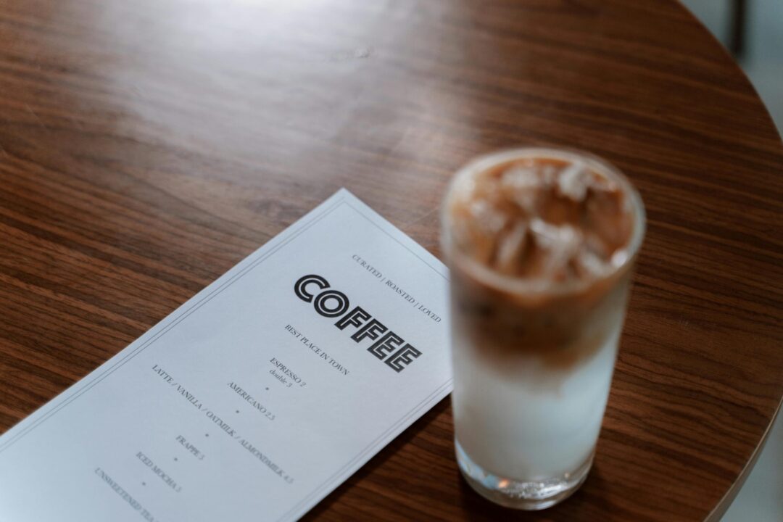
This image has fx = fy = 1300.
Q: Let me know the depth of pixel [330, 314].
A: It's roughly 649 mm from the lens.
Q: The glass rim near [529, 283] — depth?
A: The camera is 451 mm from the glass rim near [529, 283].
Q: What distance separates the iced coffee drink near [536, 314] from the glass base near [521, 488]?
A: approx 122 mm
